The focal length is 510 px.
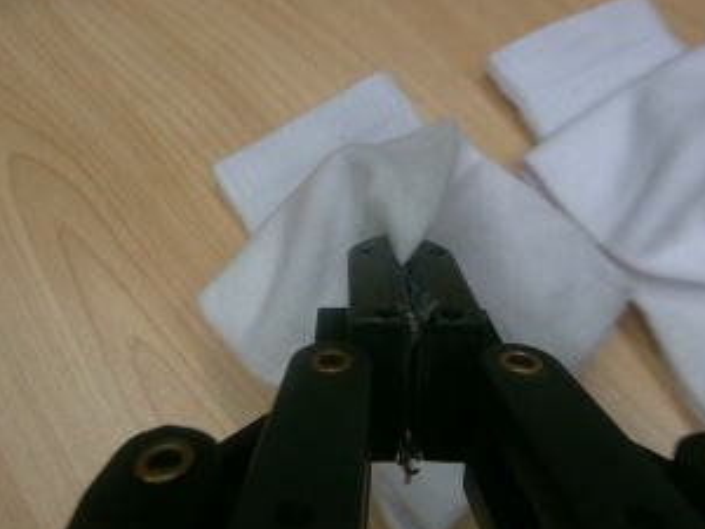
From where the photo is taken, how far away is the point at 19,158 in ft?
0.604

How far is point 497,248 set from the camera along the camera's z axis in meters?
0.148

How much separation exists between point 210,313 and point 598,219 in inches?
4.68

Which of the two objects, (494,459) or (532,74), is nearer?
(494,459)

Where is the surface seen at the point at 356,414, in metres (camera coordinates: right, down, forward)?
(0.000, 0.018, 0.062)

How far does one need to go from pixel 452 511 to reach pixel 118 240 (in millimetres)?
132

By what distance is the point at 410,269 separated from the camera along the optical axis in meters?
0.098

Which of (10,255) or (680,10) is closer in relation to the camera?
(10,255)

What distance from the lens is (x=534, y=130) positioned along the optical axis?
0.588 feet

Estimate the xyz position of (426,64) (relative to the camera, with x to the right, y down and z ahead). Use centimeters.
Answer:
(2.9, -7.7, 19.7)

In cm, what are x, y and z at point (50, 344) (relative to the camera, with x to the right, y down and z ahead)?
(-9.5, 2.5, 15.8)

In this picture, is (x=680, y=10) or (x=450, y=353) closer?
(x=450, y=353)

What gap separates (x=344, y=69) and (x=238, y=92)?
42 mm

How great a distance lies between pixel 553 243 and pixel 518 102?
0.064 meters

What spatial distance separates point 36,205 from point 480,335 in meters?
0.168

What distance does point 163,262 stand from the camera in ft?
0.551

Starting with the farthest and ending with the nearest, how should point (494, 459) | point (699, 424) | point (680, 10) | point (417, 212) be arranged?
point (680, 10)
point (699, 424)
point (417, 212)
point (494, 459)

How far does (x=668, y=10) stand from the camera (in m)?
0.205

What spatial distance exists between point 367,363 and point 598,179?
12.0cm

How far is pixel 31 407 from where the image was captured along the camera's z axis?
0.151 metres

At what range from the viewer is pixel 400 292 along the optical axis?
0.287ft

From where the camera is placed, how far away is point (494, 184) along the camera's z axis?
0.155 metres

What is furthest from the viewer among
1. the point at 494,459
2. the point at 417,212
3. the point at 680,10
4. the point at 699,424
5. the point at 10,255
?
the point at 680,10
